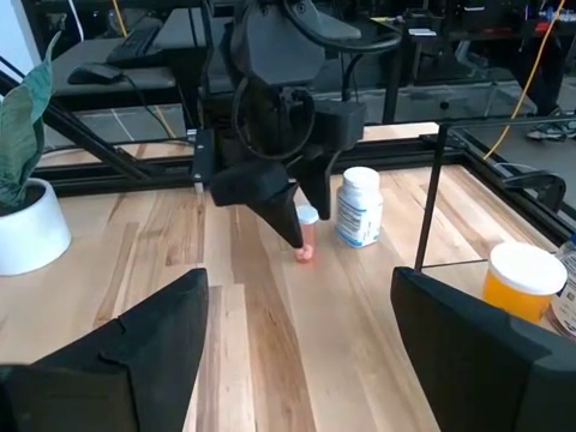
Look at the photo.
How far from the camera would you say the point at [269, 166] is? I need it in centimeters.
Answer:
32.5 centimeters
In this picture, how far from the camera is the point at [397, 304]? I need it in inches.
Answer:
4.0 inches
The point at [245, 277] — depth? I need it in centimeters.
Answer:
42.5 centimeters
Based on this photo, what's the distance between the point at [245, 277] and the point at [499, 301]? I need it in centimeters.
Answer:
24.4 centimeters
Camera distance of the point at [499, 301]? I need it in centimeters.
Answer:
27.8 centimeters
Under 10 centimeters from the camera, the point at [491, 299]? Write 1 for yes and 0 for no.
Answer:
0
